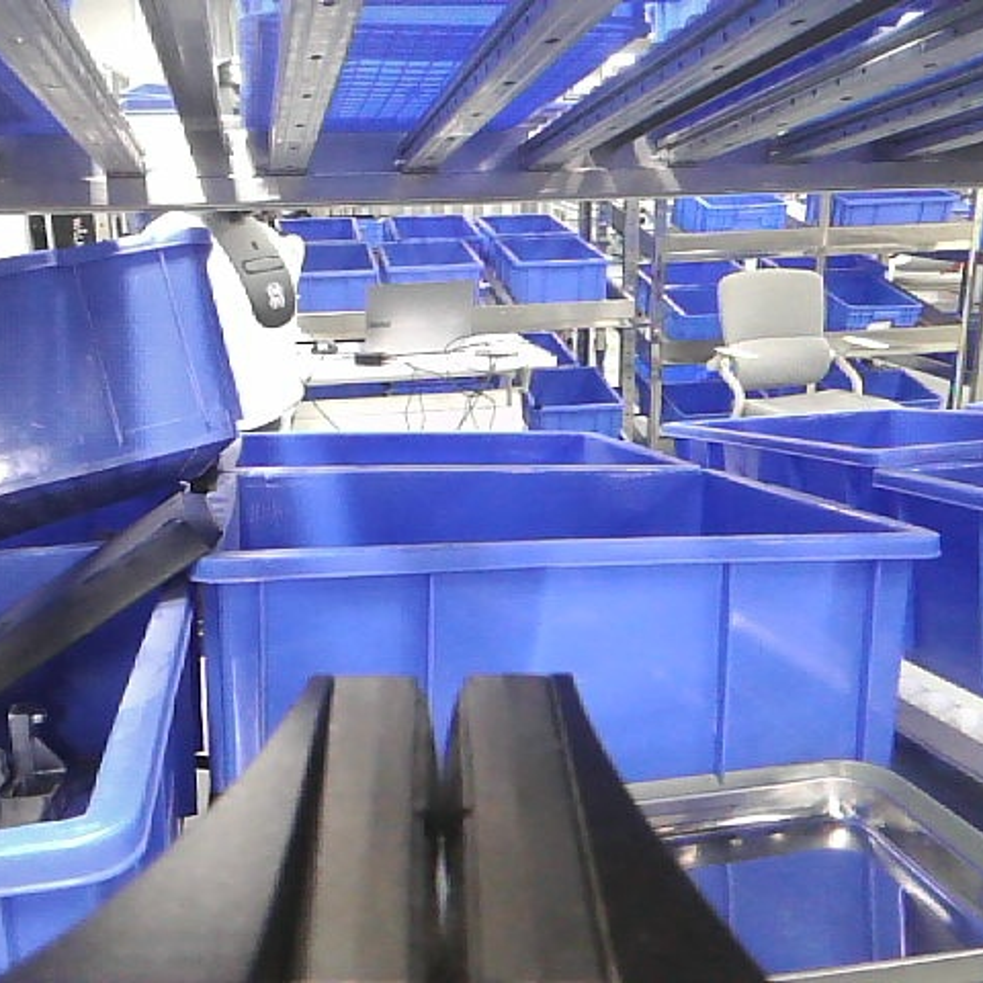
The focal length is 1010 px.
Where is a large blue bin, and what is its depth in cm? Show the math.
Position in the image: (443, 574)
Edge pixels: (206, 630), (905, 616)
Size in pixels = √((905 − 206)² + (630 − 616)²) = 699 px
Actual size ≈ 45.9 cm
Distance = focal length × actual size ÷ size in pixels = 1010 × 45.9 ÷ 699 = 66.3 cm
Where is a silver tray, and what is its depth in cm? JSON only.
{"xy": [826, 875], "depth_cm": 58.5}
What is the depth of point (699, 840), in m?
0.62
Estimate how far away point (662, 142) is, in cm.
117.0
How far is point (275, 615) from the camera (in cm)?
61.0
